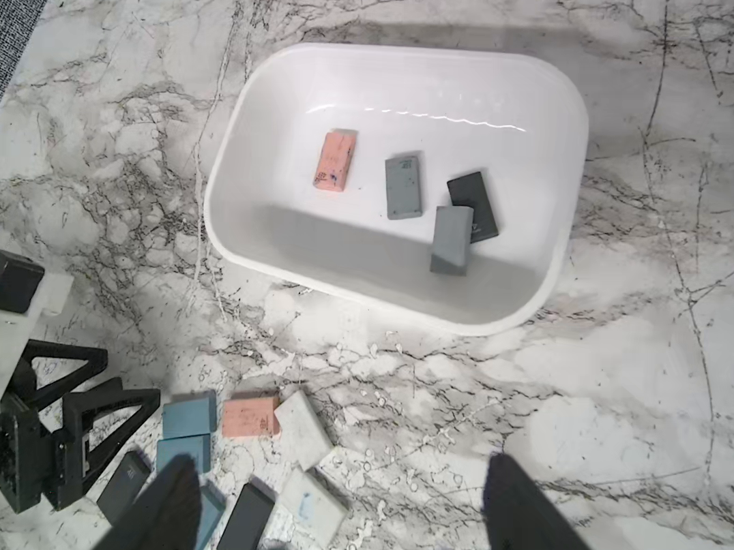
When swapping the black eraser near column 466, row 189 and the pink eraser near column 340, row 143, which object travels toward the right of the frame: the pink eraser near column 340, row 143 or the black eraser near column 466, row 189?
the pink eraser
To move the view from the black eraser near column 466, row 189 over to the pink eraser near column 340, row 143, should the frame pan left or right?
left
